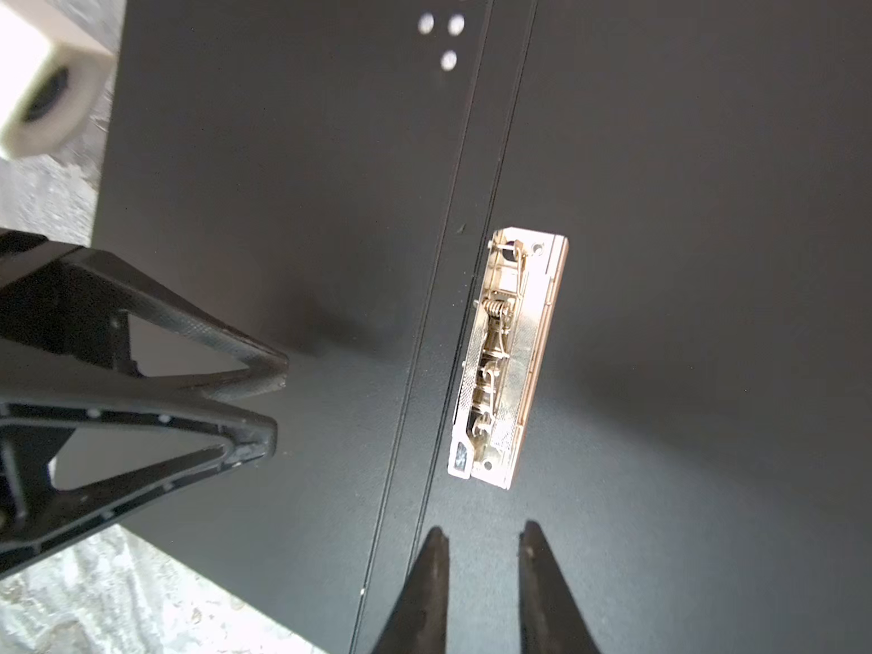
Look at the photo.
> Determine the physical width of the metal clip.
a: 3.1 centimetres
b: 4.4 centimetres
a: 3.1 centimetres
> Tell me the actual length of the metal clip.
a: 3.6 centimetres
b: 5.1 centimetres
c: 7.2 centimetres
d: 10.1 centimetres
d: 10.1 centimetres
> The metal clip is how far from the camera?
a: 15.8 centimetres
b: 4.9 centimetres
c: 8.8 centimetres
a: 15.8 centimetres
